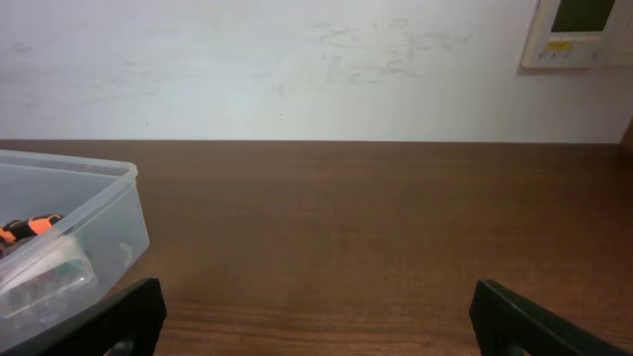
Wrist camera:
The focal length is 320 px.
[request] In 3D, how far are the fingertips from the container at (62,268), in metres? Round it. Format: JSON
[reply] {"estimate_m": 0.26}
